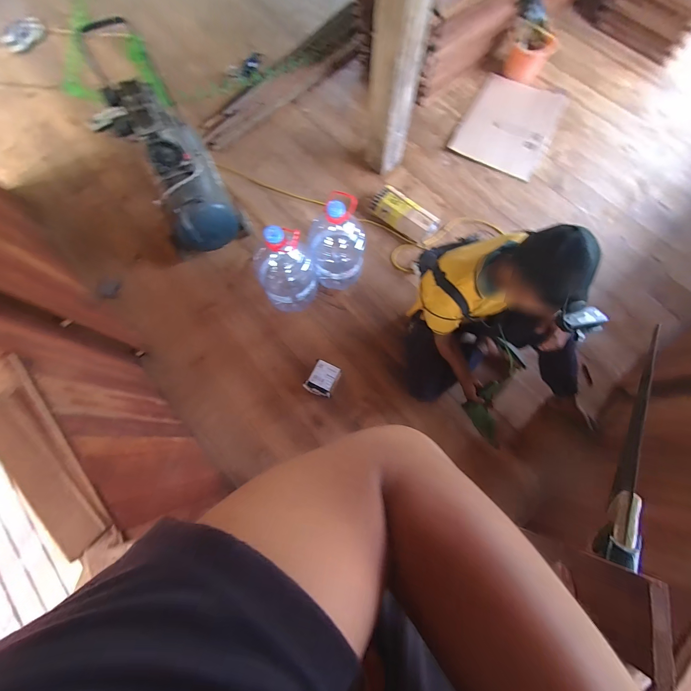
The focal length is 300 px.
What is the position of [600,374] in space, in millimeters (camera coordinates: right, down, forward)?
(1251, 142, 1462)

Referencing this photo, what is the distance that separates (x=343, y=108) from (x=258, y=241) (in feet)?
3.76

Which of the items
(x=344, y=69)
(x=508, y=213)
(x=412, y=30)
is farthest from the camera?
(x=344, y=69)

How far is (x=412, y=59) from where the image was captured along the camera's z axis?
133.2 cm

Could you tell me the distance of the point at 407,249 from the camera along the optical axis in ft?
5.15

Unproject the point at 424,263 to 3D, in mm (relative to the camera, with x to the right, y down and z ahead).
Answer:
(335, -349, 1271)

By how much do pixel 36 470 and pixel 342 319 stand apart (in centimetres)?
114.1

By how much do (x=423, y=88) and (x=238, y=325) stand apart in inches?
75.11

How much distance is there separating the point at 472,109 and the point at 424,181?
78.1 cm

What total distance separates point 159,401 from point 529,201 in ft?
7.37

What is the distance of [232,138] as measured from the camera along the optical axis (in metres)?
1.83

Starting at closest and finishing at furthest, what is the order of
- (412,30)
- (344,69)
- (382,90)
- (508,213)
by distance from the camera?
(412,30) < (382,90) < (508,213) < (344,69)

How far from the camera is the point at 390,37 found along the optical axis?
124.2cm

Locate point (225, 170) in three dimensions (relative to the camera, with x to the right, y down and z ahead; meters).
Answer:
(-0.697, -1.018, 1.731)

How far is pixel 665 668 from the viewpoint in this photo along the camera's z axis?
213 mm

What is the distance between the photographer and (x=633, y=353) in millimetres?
1325

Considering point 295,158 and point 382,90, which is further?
point 295,158

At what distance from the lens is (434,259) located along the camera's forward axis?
4.005 ft

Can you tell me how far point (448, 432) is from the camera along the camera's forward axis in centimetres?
125.5

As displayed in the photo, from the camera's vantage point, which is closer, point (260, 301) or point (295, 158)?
point (260, 301)

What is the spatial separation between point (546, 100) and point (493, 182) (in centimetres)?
73.5

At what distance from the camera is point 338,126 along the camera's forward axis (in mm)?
1901
